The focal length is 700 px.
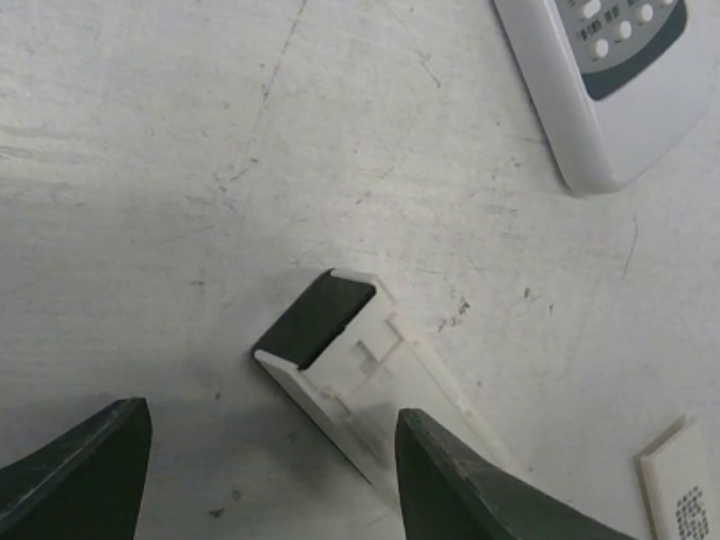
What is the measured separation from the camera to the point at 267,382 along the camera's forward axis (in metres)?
0.162

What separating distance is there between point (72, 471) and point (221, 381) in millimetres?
59

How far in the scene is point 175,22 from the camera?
5.71 inches

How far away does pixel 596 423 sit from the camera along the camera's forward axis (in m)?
0.228

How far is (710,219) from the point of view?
0.817 ft

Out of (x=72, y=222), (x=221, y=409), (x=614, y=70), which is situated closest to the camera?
(x=72, y=222)

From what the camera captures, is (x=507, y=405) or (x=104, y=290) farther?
(x=507, y=405)

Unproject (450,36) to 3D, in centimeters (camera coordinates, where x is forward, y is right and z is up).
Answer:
(18.4, 2.2, 5.8)

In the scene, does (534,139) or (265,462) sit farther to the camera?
(534,139)

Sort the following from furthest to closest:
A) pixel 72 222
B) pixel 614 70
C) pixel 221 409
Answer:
1. pixel 614 70
2. pixel 221 409
3. pixel 72 222

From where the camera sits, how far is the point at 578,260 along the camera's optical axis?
8.51 inches

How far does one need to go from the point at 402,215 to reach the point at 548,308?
6.0 cm

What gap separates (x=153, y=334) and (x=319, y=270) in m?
0.043

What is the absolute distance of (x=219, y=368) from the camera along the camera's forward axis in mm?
155

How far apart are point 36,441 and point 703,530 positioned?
234 millimetres

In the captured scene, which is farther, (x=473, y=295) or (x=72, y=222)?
(x=473, y=295)

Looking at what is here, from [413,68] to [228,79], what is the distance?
0.161 feet

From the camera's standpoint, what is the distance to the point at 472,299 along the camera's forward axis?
195 mm

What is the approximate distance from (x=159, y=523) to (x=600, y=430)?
0.146 metres

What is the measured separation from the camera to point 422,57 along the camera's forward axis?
179 millimetres

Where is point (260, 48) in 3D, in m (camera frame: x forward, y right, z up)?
(0.156, -0.022, 0.048)

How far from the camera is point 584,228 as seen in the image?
216mm

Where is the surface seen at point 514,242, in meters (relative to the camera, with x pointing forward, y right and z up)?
(0.201, 0.043, 0.007)
